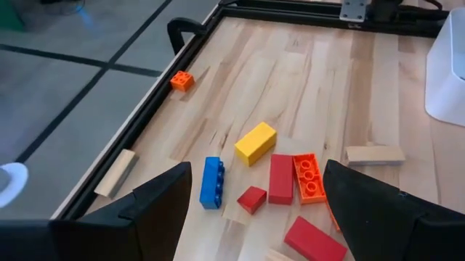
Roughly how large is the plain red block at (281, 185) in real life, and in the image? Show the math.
Physical span ~ 6.4 cm
Opposite edges: (280, 204), (283, 155)
Apparent span = sqrt((283 - 280)**2 + (204 - 155)**2) = 49 px
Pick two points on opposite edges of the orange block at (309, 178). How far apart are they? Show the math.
Physical span ~ 6.7 cm
Opposite edges: (305, 154), (313, 202)
Apparent span = sqrt((313 - 305)**2 + (202 - 154)**2) = 49 px
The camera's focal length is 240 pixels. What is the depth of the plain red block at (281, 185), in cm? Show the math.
Depth = focal length * physical span / apparent span = 240 * 6.4 / 49 = 31.3 cm
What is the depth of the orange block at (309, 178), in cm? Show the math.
Depth = focal length * physical span / apparent span = 240 * 6.7 / 49 = 32.8 cm
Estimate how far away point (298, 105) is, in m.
0.414
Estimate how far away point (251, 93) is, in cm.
44.3
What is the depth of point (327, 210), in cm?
30.5
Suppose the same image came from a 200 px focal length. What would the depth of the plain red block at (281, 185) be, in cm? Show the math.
Depth = focal length * physical span / apparent span = 200 * 6.4 / 49 = 26.1 cm
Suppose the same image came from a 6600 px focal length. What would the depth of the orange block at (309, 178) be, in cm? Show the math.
Depth = focal length * physical span / apparent span = 6600 * 6.7 / 49 = 902.4 cm
